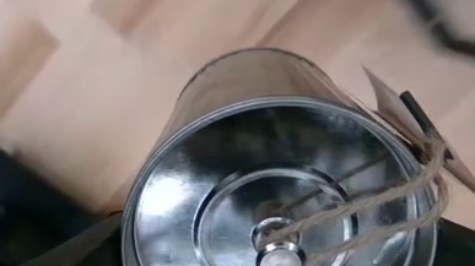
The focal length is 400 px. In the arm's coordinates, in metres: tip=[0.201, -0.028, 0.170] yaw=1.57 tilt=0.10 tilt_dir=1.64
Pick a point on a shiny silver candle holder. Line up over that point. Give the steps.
Shiny silver candle holder: pixel (276, 209)
Where the gripper would land: (278, 233)
Error right in the image ≈ -0.004 m
Error up in the image ≈ 0.015 m
Image right, in the arm's axes = (cos(yaw), sin(yaw)) = (cos(1.57), sin(1.57)) = (0.001, 1.000)
Image up, in the arm's axes = (-sin(yaw), cos(yaw)) = (-1.000, 0.001)
Move = error right * image right + error up * image up = -0.004 * (0.001, 1.000) + 0.015 * (-1.000, 0.001) = (-0.015, -0.004) m
Goal = tip + move = (0.201, -0.028) + (-0.015, -0.004) = (0.186, -0.032) m
Length of the move = sqrt((-0.015)^2 + (-0.004)^2) = 0.016 m
Lined up to begin with (within 0.02 m)? 0.016 < 0.02, so yes
